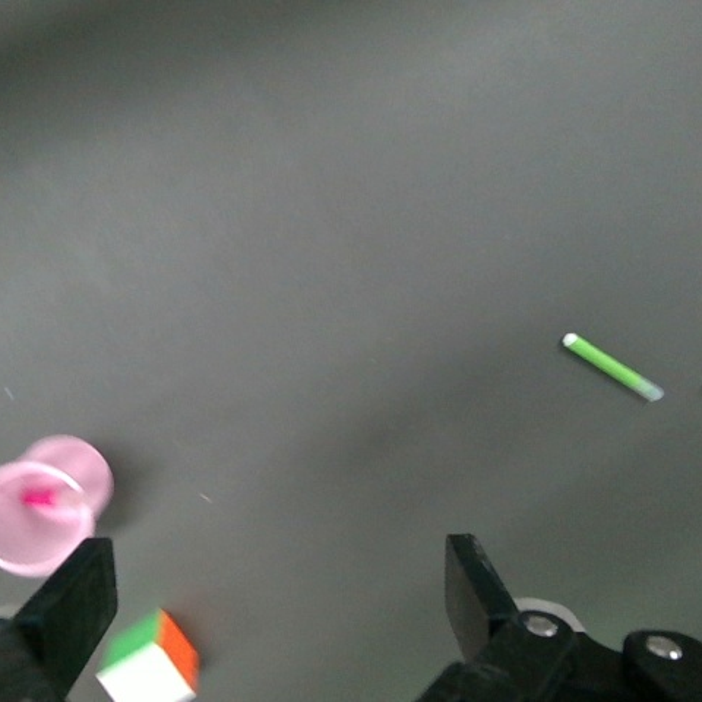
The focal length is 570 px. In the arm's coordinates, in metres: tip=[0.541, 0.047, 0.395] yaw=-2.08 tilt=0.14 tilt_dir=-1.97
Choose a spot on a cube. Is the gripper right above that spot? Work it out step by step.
Cube: at (152, 663)
Where the gripper would land: (251, 392)
Offset right in the image: about -0.097 m
Offset up in the image: about -0.237 m
Image right, in the arm's axes = (cos(yaw), sin(yaw)) = (cos(-2.08), sin(-2.08)) = (-0.487, -0.873)
Image up, in the arm's axes = (-sin(yaw), cos(yaw)) = (0.873, -0.487)
Move = offset right * image right + offset up * image up = -0.097 * (-0.487, -0.873) + (-0.237) * (0.873, -0.487) = (-0.160, 0.200) m
New position = tip + move = (0.541, 0.047) + (-0.160, 0.200) = (0.381, 0.247) m
Distance to move = sqrt((-0.160)^2 + 0.200^2) = 0.256 m
Lined up (within 0.02 m)? 0.256 >= 0.02, so no
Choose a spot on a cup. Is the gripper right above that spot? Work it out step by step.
Cup: at (5, 531)
Where the gripper would land: (251, 392)
Offset right in the image: about -0.208 m
Offset up in the image: about -0.100 m
Image right, in the arm's axes = (cos(yaw), sin(yaw)) = (cos(-2.08), sin(-2.08)) = (-0.487, -0.873)
Image up, in the arm's axes = (-sin(yaw), cos(yaw)) = (0.873, -0.487)
Move = offset right * image right + offset up * image up = -0.208 * (-0.487, -0.873) + (-0.100) * (0.873, -0.487) = (0.014, 0.230) m
New position = tip + move = (0.541, 0.047) + (0.014, 0.230) = (0.555, 0.277) m
Distance to move = sqrt(0.014^2 + 0.230^2) = 0.230 m
Lined up (within 0.02 m)? 0.230 >= 0.02, so no
